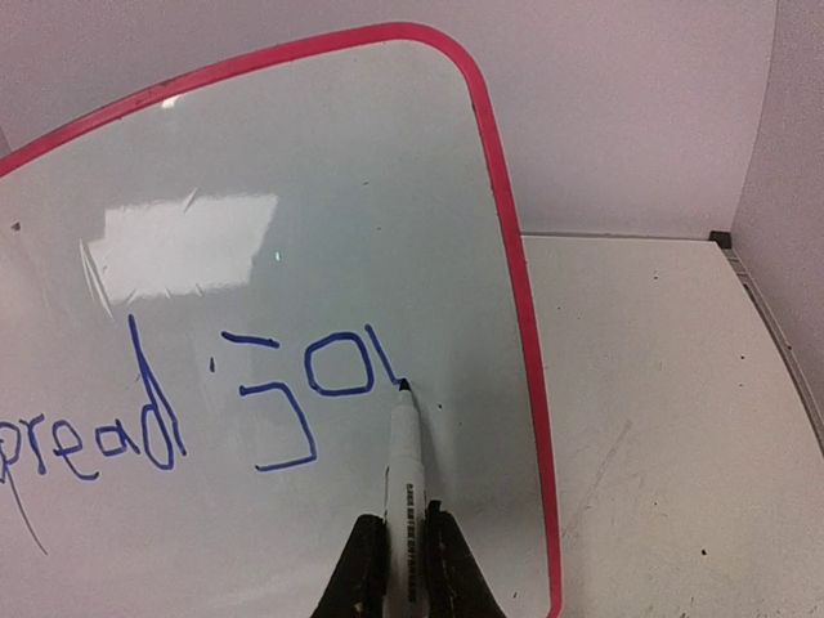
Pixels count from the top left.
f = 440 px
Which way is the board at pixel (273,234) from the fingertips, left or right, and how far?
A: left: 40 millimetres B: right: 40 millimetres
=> A
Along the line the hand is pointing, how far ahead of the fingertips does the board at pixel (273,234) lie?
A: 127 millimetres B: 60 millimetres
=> B
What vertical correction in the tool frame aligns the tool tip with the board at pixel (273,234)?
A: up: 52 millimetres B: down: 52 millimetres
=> A
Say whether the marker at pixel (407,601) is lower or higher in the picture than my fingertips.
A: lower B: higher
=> A
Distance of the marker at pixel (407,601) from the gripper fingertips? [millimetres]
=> 24 millimetres.
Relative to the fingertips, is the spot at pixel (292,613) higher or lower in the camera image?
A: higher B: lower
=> B
